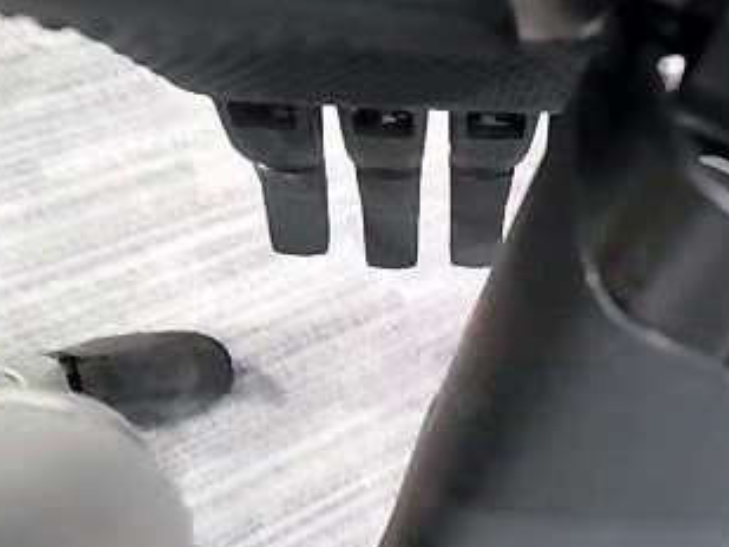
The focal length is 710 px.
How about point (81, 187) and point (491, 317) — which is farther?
point (81, 187)

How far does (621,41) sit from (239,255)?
53.4 centimetres

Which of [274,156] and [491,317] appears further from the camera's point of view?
[274,156]

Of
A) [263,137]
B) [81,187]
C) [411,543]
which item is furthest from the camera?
[81,187]

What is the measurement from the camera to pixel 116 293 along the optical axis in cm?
55.1

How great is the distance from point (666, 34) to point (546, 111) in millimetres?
27

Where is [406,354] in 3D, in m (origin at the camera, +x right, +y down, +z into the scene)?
(0.036, 0.068, 0.592)

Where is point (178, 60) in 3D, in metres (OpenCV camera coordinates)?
(-0.018, -0.021, 0.077)

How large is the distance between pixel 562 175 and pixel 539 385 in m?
0.019

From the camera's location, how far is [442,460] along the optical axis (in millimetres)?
74

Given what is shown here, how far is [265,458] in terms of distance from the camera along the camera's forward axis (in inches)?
21.59

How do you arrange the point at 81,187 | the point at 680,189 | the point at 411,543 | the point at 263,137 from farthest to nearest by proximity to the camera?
1. the point at 81,187
2. the point at 263,137
3. the point at 411,543
4. the point at 680,189

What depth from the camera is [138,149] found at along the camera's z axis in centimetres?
57.7

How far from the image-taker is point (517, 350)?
2.52 inches

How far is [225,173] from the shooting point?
0.589 meters

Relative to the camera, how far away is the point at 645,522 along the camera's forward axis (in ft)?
0.217

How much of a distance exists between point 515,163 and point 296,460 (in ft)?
1.536

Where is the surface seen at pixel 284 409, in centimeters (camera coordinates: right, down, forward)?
(-6.2, 10.6, 56.0)

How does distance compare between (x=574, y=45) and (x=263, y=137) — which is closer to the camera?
(x=574, y=45)

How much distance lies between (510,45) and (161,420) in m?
0.507

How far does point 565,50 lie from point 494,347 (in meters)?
0.027

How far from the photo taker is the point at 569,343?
60 millimetres

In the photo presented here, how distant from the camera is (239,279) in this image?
0.573 metres
